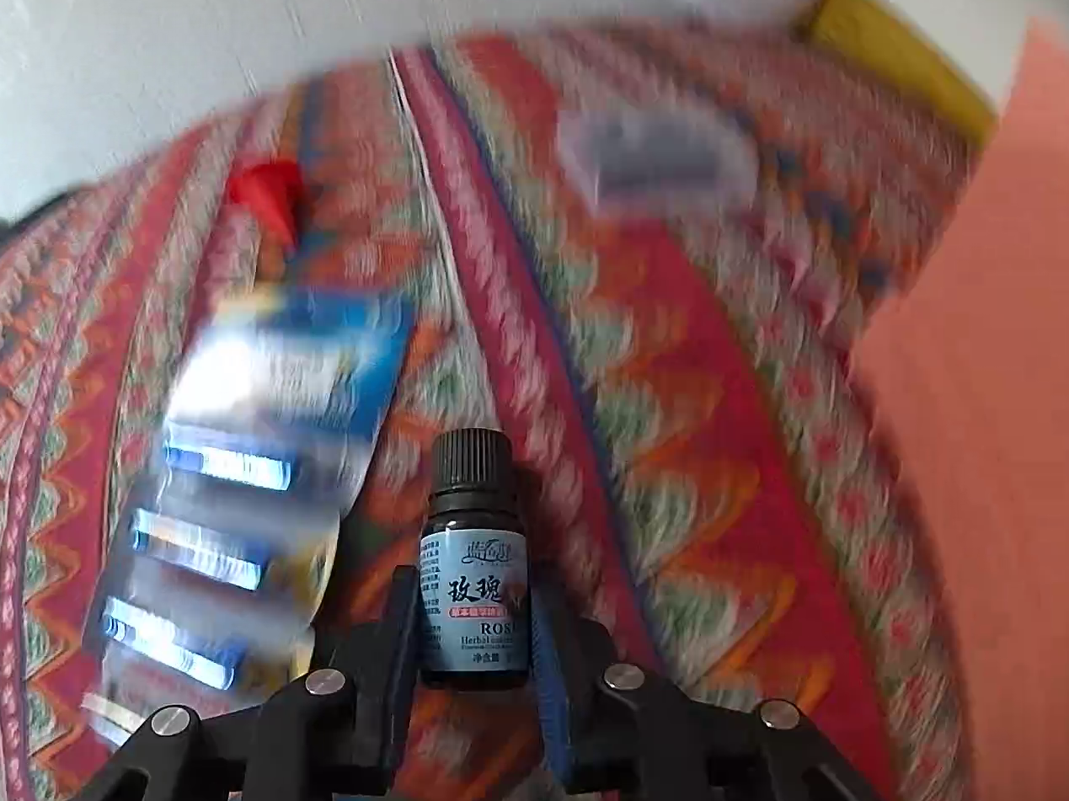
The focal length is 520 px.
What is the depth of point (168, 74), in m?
0.315
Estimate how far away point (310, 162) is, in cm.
27.7
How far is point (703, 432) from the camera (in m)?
0.159
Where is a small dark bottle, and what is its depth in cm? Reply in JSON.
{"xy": [473, 544], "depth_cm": 11.4}
